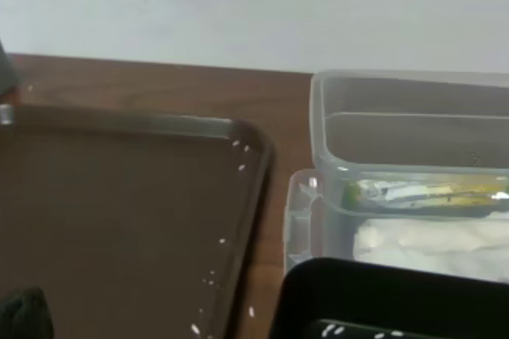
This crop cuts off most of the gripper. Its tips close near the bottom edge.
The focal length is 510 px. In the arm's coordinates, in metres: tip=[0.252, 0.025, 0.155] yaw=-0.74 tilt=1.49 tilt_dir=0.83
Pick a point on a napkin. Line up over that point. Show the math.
Napkin: pixel (503, 241)
Where the gripper would land: below the picture
Offset right in the picture ≈ 0.137 m
Offset up in the picture ≈ 0.196 m
Picture right, in the arm's axes = (cos(yaw), sin(yaw)) = (cos(-0.74), sin(-0.74)) = (0.738, -0.674)
Picture up, in the arm's axes = (-sin(yaw), cos(yaw)) = (0.674, 0.738)
Move = offset right × picture right + offset up × picture up = 0.137 × (0.738, -0.674) + 0.196 × (0.674, 0.738) = (0.233, 0.052) m
New position = tip + move = (0.252, 0.025) + (0.233, 0.052) = (0.485, 0.077) m
Length of the move = √(0.233² + 0.052²) = 0.239 m
Already lined up (within 0.02 m)? 0.239 ≥ 0.02, so no
